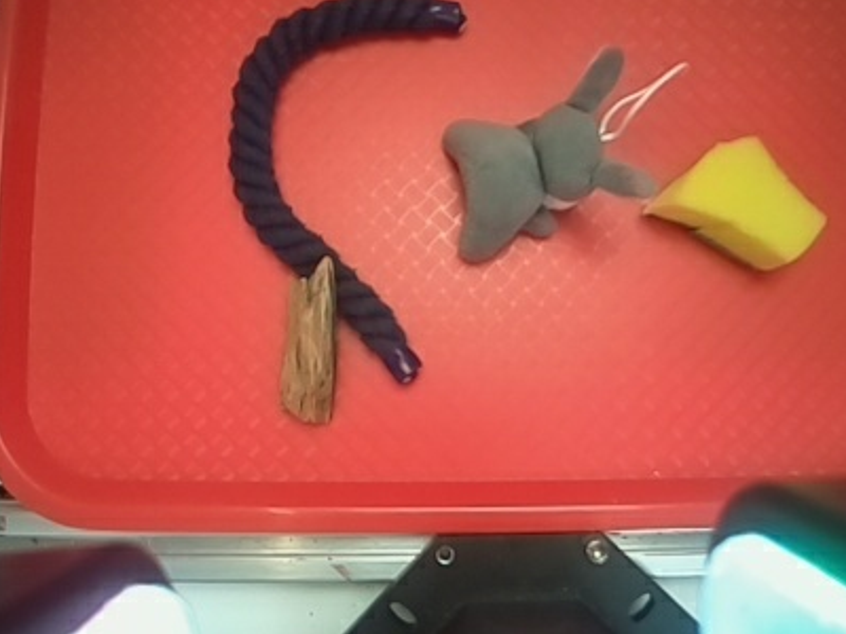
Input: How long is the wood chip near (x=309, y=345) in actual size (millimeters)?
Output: 61 mm.
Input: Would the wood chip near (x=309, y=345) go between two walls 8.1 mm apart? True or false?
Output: False.
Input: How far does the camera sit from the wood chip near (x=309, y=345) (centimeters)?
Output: 27.1 cm.
